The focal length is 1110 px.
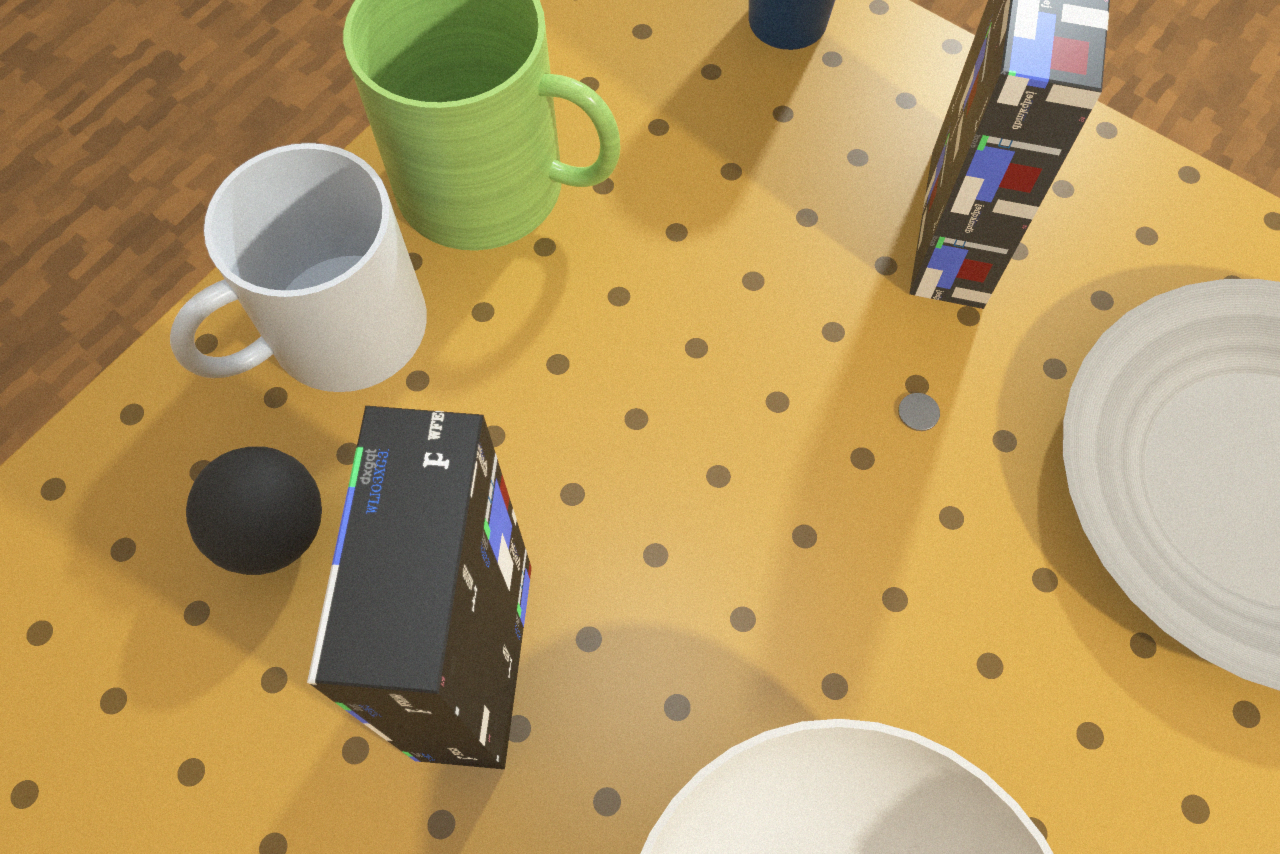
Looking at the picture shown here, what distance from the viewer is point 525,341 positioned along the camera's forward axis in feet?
1.83

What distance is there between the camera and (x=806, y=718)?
0.48 metres

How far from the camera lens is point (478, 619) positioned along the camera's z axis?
37.9 cm

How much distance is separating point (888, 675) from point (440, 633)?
9.35 inches

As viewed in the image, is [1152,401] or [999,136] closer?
[999,136]

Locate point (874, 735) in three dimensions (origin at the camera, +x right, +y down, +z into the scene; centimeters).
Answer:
(8.9, 11.7, 42.4)

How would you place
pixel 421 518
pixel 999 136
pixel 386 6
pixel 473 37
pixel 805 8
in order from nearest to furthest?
pixel 421 518, pixel 999 136, pixel 386 6, pixel 473 37, pixel 805 8

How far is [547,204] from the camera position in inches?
22.90

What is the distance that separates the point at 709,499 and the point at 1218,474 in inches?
9.42

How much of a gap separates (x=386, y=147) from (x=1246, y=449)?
0.43 m

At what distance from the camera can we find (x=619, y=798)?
468mm

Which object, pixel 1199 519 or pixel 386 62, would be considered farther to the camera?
pixel 386 62

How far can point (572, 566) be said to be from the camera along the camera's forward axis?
20.09 inches

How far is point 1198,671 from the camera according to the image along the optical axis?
1.604 ft

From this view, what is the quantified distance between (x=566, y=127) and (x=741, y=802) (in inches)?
14.45

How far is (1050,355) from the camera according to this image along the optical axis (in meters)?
0.55

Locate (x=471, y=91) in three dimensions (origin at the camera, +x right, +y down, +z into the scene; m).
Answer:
(-0.090, -0.180, 0.598)

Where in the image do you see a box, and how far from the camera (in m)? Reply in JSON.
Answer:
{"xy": [1006, 140], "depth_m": 0.453}
